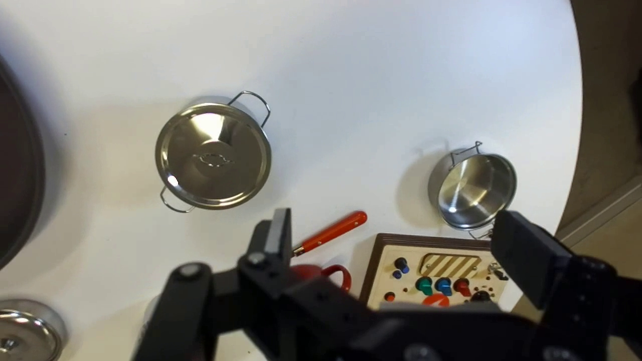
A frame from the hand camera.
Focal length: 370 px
(1) Tell me how far it is between the spot at pixel (196, 163) and the small silver bowl located at (474, 190). [cm] Number only.
Solution: 31.5
(2) Please tell me the depth of the red-handled knife located at (333, 231) as seen from the camera. [cm] Number only.
Solution: 43.2
(3) Need depth of the round silver-grey lid located at (213, 155) from the camera. [cm] Number only.
Solution: 33.6
(4) the depth at the small silver bowl located at (474, 190), in cm? Number only.
Solution: 43.9
(5) Which is the far one, the spot at pixel (436, 33) or the spot at pixel (125, 330)?
Solution: spot at pixel (125, 330)
(6) Please estimate how far the round silver-grey lid located at (213, 155) lies from the spot at pixel (104, 176). [cm] Number only.
Solution: 13.4
(7) Range to the spot at pixel (40, 278), in cm? Number only.
Solution: 41.0
(8) Quick one: depth of the spot at pixel (433, 142), in cm? Number only.
Solution: 42.6
